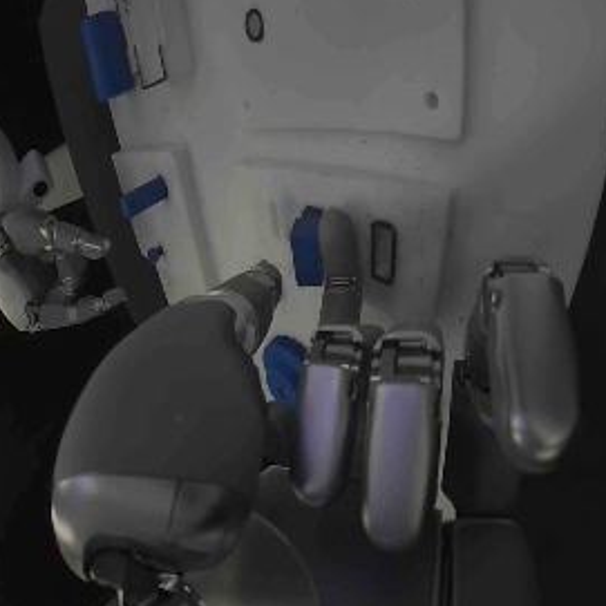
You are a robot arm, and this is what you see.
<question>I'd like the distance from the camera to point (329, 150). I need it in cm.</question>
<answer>I'd estimate 12.9 cm.</answer>
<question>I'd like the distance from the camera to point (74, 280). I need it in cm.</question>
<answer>I'd estimate 27.0 cm.</answer>
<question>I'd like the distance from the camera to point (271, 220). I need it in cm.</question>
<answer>I'd estimate 16.3 cm.</answer>
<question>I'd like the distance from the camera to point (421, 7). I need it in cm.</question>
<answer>I'd estimate 7.3 cm.</answer>
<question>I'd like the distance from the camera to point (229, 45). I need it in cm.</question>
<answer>I'd estimate 12.6 cm.</answer>
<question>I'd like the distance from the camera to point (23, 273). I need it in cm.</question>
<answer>I'd estimate 23.0 cm.</answer>
